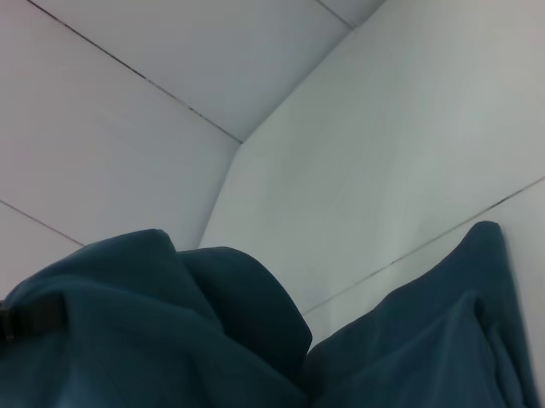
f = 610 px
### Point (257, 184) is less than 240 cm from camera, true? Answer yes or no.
yes

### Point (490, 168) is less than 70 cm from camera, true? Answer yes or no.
yes

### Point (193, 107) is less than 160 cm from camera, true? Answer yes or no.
yes

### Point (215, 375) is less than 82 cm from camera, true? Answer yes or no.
yes

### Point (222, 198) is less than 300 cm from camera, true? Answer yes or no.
yes

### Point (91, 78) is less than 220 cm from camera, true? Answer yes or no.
yes

